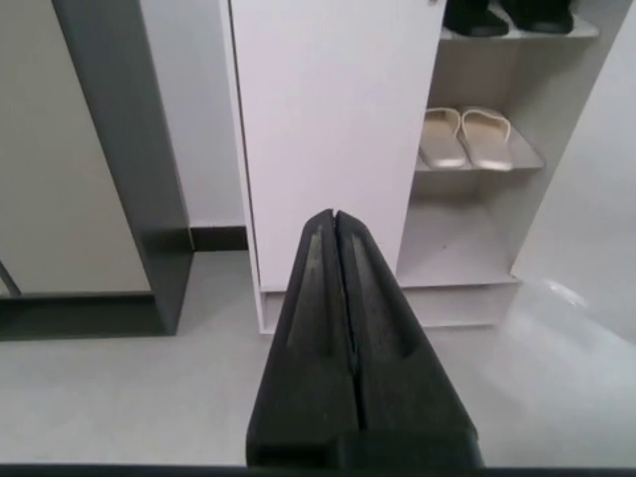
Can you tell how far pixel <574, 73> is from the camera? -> Roughly 24.3 inches
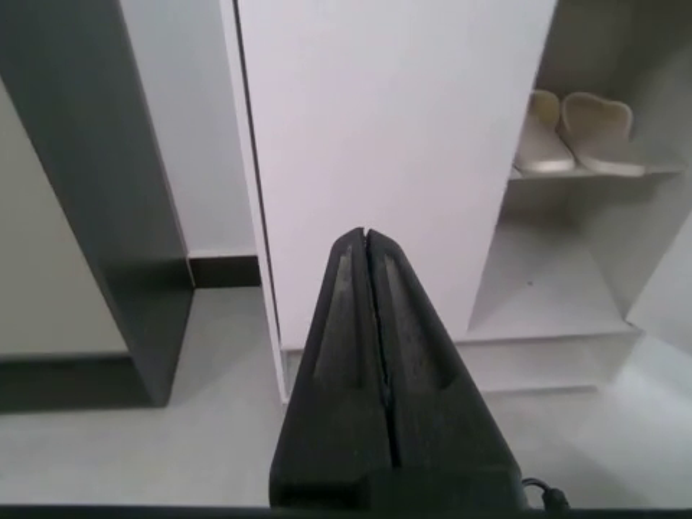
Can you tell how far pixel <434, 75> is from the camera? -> Roughly 14.9 inches
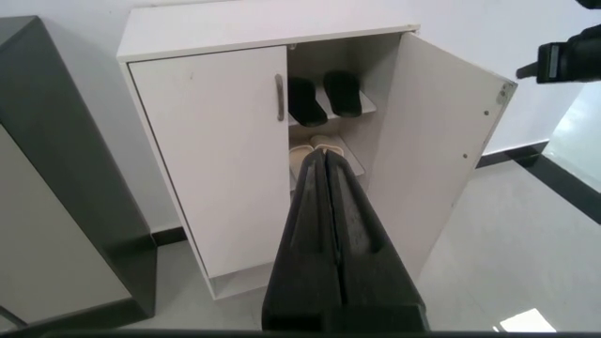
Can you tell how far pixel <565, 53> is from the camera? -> Roughly 14.4 inches
